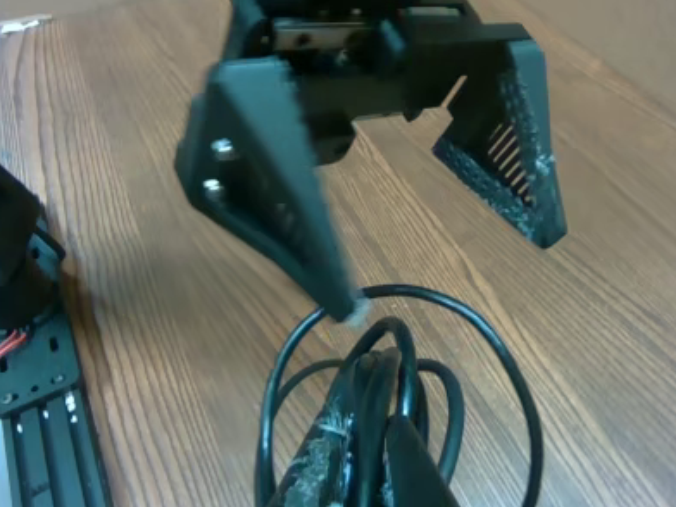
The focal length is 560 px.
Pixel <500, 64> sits 221 mm from the camera.
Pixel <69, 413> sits 469 mm from the camera.
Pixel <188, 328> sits 535 mm from the camera.
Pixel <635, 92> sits 732 mm from the camera.
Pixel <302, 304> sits 544 mm from the camera.
